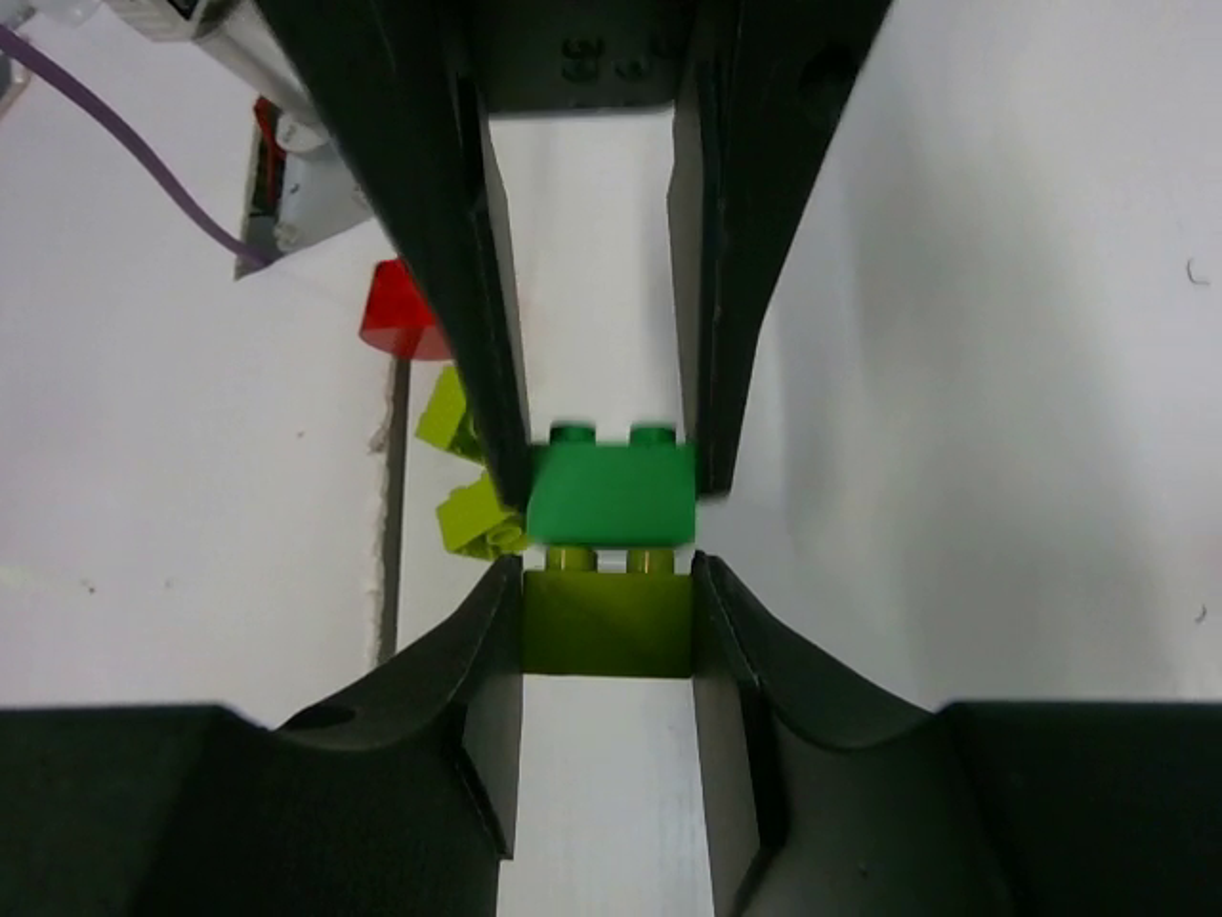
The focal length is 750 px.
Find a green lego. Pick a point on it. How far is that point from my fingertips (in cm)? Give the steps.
Where the fingertips would meet: pixel (610, 577), depth ≈ 14.9 cm
Green lego: pixel (625, 495), depth ≈ 13.9 cm
Ahead = object depth - fingertip depth = 13.9 - 14.9 = -1.0 cm
Right of the fingertips ≈ 0.3 cm
Down from the fingertips ≈ -1.6 cm
Total distance = sqrt(ahead^2 + right^2 + down^2) = sqrt((-1.0)^2 + 0.3^2 + (-1.6)^2) = 1.9 cm
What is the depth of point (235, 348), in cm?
41.1
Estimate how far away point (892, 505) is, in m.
0.227
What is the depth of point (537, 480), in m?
0.140
